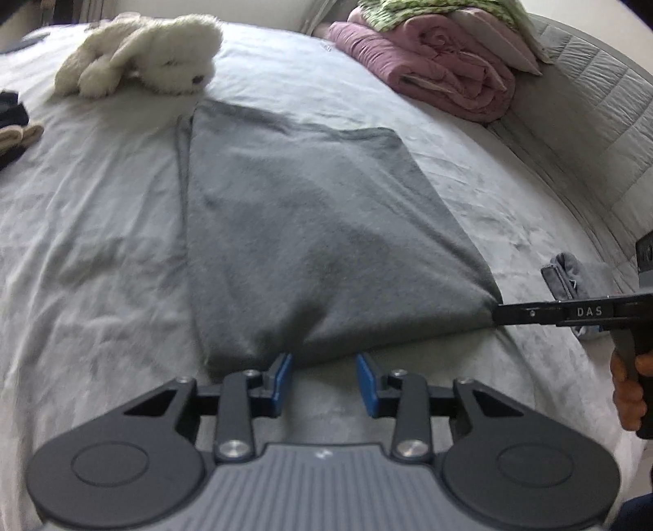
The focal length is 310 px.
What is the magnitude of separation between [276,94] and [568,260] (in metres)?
0.503

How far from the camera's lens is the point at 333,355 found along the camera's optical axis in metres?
0.173

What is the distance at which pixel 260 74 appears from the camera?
45.4 cm

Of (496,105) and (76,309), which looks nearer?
(76,309)

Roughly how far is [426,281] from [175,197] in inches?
7.95

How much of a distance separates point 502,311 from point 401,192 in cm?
15.7

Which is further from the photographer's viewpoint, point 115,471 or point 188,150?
point 188,150

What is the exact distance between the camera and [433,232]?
275 mm

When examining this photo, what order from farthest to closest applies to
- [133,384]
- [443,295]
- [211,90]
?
[211,90], [443,295], [133,384]

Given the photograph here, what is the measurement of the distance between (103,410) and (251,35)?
1091mm

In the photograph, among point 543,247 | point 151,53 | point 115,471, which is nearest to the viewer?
point 115,471

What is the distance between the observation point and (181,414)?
0.232 feet

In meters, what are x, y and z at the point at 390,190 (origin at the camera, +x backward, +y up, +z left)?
(-0.290, 0.097, -0.067)

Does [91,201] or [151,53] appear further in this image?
[151,53]

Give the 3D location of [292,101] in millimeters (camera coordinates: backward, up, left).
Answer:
(-402, 284, 46)

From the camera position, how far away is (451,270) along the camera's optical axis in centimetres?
24.1

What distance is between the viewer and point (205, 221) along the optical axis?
184 mm

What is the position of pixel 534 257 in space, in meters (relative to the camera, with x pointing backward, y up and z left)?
(-0.386, 0.046, -0.324)

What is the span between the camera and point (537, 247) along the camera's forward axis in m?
0.416

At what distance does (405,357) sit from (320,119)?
352 mm

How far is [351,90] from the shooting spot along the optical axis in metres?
0.557

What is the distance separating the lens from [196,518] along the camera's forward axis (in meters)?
0.038

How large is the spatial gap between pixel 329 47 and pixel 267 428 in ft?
4.171
